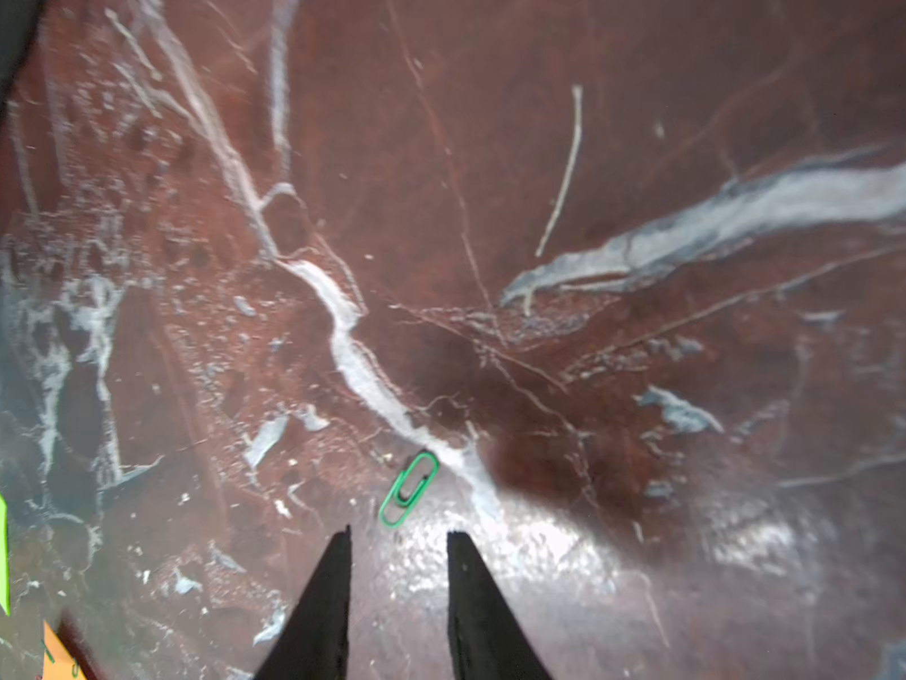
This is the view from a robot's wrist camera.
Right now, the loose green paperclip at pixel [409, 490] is 1.1 inches from the gripper tips.
